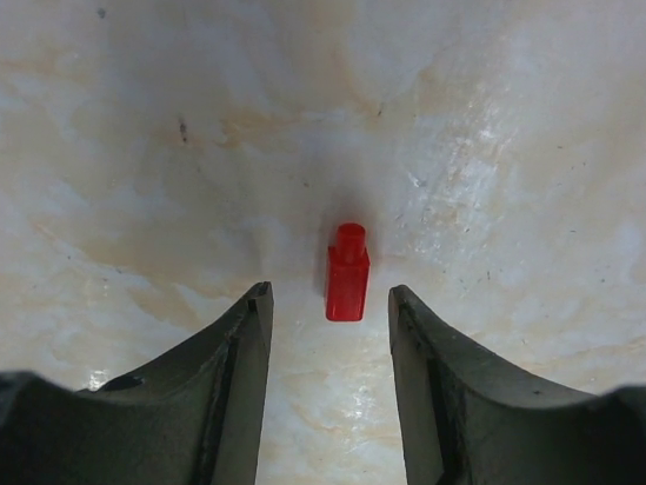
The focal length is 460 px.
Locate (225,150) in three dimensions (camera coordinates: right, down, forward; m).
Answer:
(-0.028, -0.027, 0.134)

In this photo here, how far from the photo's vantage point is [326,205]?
0.14 metres

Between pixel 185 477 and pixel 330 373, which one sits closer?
pixel 185 477

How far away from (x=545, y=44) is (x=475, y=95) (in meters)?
0.02

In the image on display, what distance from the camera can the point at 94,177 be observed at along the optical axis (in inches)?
5.38

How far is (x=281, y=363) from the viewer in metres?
0.18

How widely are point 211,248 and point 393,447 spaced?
0.14m

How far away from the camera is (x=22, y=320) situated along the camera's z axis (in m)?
0.17

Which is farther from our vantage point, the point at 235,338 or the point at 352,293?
the point at 352,293

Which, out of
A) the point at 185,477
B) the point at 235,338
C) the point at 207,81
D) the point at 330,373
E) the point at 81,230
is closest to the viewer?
the point at 185,477

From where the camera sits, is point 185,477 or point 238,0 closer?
point 185,477

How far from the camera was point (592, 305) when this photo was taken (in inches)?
6.88

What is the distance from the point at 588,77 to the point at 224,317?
12.0cm

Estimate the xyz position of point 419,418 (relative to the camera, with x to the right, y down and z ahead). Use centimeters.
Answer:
(2.1, 3.8, 9.8)

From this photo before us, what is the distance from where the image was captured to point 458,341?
9.7 centimetres

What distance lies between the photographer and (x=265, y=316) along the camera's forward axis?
13.4cm

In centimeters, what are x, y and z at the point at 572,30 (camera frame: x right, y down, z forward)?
(6.7, -5.7, 12.1)

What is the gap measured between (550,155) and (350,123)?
63 mm

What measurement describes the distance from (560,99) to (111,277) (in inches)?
5.99

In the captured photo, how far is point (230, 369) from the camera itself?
0.09 m

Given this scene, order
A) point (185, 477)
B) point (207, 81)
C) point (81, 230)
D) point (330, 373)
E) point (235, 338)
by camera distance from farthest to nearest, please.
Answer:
point (330, 373), point (81, 230), point (207, 81), point (235, 338), point (185, 477)

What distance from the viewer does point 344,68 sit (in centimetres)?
12.3

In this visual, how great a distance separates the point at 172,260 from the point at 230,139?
0.05 metres
